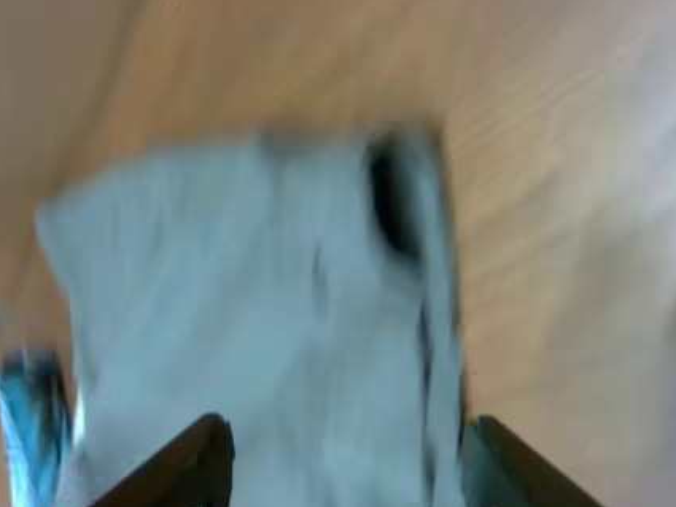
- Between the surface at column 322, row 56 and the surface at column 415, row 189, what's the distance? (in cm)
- 8.1 cm
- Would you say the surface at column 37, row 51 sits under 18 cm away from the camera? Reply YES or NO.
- NO
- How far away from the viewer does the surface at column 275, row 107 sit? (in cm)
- 26.2 cm
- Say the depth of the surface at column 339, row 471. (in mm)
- 260 mm
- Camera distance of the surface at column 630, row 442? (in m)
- 0.154 m
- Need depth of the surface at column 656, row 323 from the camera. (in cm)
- 14.5 cm
